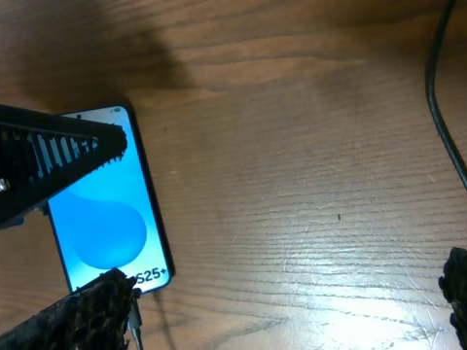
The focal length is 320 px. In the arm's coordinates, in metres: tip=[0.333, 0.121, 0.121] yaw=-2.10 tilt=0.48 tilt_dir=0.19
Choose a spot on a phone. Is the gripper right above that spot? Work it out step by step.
Phone: pixel (103, 212)
Going straight down, the gripper lands at: (336, 211)
Offset right in the image ≈ -0.187 m
Offset up in the image ≈ -0.011 m
Image right, in the arm's axes = (cos(yaw), sin(yaw)) = (cos(-2.10), sin(-2.10)) = (-0.505, -0.863)
Image up, in the arm's axes = (-sin(yaw), cos(yaw)) = (0.863, -0.505)
Move = offset right · image right + offset up · image up = -0.187 · (-0.505, -0.863) + (-0.011) · (0.863, -0.505) = (0.085, 0.167) m
New position = tip + move = (0.333, 0.121) + (0.085, 0.167) = (0.418, 0.288) m
Distance to move = √(0.085² + 0.167²) = 0.187 m
Lined up (within 0.02 m)? 0.187 ≥ 0.02, so no
